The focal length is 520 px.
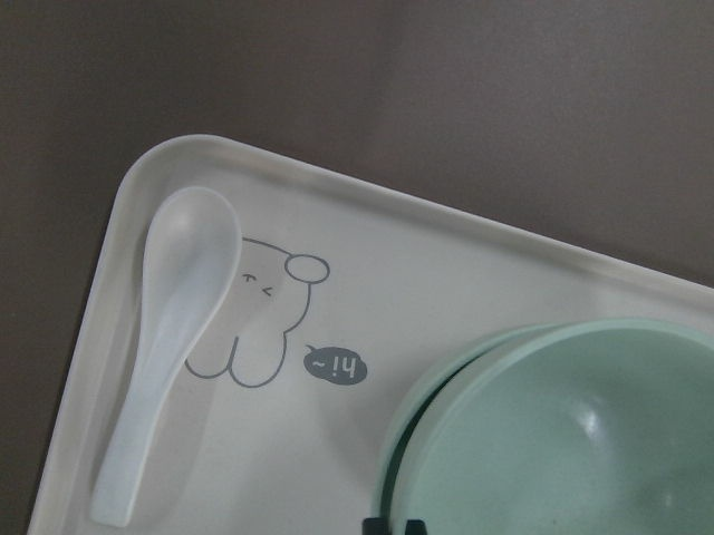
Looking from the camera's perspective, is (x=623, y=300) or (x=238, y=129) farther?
(x=623, y=300)

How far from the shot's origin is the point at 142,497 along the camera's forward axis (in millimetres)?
223

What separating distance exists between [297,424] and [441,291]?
0.284 feet

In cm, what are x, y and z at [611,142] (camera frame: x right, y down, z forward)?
(11.7, -5.9, 23.8)

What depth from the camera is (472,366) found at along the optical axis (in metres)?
0.19

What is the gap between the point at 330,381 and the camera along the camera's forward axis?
0.752ft

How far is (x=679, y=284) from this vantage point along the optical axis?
24.1 cm

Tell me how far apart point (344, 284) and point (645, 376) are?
0.12 meters

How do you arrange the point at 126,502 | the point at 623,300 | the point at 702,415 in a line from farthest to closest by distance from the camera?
the point at 623,300 > the point at 126,502 > the point at 702,415

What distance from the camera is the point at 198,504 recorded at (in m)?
0.23

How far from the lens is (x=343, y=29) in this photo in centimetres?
22.1

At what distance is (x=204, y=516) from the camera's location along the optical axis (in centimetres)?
22.7

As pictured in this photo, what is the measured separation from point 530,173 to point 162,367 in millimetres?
178

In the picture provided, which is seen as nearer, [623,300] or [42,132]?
[42,132]

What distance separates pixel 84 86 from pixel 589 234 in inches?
8.97

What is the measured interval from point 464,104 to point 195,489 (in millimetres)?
206

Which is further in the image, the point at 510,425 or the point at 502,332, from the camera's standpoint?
the point at 502,332

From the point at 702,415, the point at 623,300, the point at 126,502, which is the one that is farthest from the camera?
the point at 623,300

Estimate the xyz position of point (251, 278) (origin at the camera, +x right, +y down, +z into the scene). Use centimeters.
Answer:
(-4.5, 0.3, 22.2)

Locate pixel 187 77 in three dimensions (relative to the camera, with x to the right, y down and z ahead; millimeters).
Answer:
(-70, -80, 215)

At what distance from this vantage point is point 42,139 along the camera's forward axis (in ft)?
0.69

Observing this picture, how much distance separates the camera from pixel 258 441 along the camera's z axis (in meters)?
0.23

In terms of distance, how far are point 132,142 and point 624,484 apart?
9.42 inches
